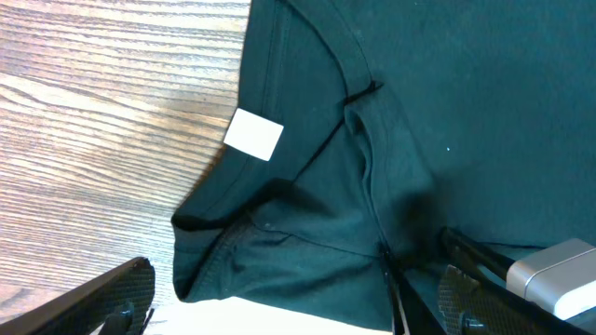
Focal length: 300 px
Q: Robot gripper fingers open to 20 mm: is the white label narrow enough to fit between them? Reply YES or NO.
A: NO
Q: Imagine someone sliding the white label over to the black fabric @ (426, 94). Right or left, in the image?
A: right
